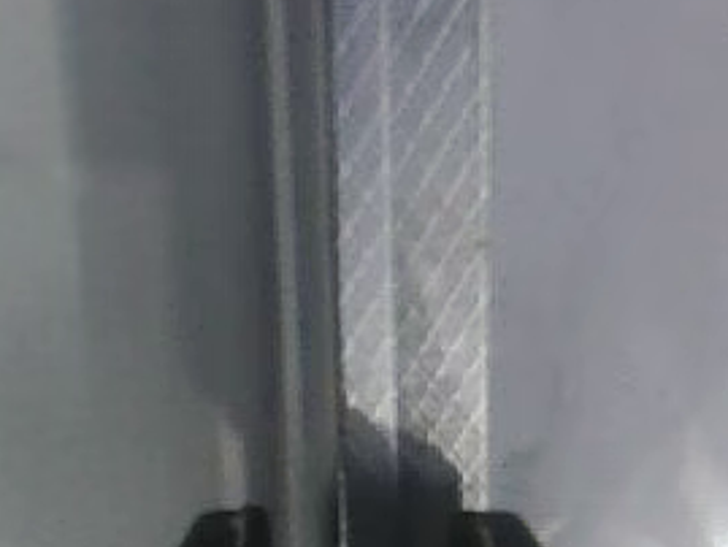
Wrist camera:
Along the camera's viewing axis, the spot at 472,231 is 0.12 m out.
Along the camera's viewing axis, the spot at 353,523 is 0.12 m out.
Along the camera's viewing axis, the spot at 161,250 is 0.11 m out.
Along the camera's viewing axis, the spot at 658,180 is 0.13 m out.
Along the camera's viewing axis, the spot at 244,380 is 0.12 m out.
Along the camera's viewing axis, the spot at 285,193 is 0.11 m out.
The estimated depth of the spot at 277,226 from the camera is 0.11 m.
